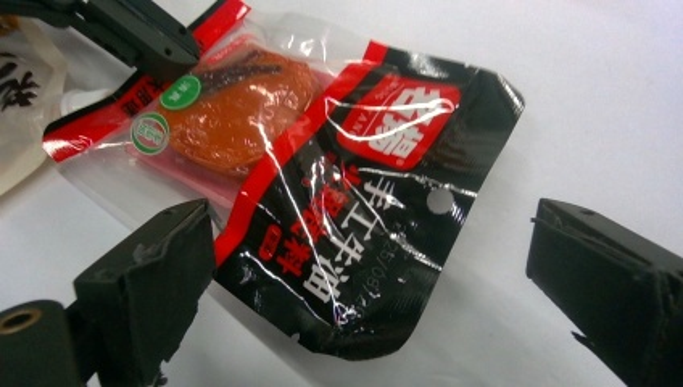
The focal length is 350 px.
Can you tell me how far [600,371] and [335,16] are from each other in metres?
0.20

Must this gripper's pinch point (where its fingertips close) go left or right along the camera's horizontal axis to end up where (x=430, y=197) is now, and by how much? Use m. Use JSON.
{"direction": "right", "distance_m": 0.021}

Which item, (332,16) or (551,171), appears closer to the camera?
(551,171)

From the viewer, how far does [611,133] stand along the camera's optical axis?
0.16 meters

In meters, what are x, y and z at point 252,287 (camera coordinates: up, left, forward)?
(-0.030, 0.028, 0.112)

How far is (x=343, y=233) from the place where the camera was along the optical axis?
0.11 metres

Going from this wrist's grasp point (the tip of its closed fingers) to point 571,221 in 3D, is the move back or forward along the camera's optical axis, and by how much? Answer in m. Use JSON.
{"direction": "back", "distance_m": 0.036}

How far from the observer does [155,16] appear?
0.14m

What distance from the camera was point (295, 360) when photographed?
0.404ft

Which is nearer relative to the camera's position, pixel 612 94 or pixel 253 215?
pixel 253 215

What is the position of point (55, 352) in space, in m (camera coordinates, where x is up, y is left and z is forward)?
(-0.023, 0.041, 0.050)

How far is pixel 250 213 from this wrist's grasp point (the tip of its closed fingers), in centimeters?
3.9

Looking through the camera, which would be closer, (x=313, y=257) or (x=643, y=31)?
(x=313, y=257)

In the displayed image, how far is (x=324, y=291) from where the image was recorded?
0.11 meters

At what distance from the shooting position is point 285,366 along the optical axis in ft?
0.40

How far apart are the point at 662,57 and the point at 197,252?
0.762ft

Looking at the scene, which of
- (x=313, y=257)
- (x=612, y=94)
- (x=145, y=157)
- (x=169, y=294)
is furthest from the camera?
(x=612, y=94)

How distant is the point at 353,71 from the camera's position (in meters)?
0.14

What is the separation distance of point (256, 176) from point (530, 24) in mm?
169

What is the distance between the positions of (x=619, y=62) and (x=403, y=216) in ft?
0.50

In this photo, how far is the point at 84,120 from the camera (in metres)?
0.14

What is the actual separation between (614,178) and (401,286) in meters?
0.11

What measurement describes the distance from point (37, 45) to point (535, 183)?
0.25 meters

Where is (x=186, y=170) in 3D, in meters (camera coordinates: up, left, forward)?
(0.009, 0.058, 0.131)

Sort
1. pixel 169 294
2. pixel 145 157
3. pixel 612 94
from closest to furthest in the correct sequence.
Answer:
pixel 169 294
pixel 145 157
pixel 612 94

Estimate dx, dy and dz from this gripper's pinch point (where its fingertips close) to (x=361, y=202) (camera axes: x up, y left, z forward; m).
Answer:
(0.003, 0.002, 0.006)

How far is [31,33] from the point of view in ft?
0.60
